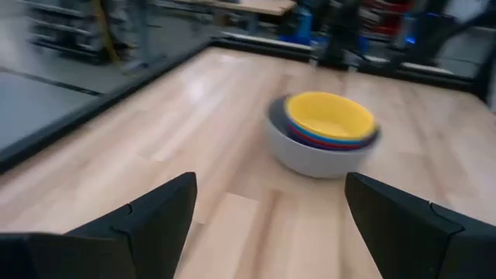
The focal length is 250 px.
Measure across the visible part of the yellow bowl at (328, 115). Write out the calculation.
Actual size: about 12.2 cm
Opposite edges: (285, 103), (374, 128)
Size in the image = sqrt((374 - 285)^2 + (128 - 103)^2) = 92 px
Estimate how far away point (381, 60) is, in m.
0.732
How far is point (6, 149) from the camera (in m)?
0.305
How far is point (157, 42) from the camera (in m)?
2.954
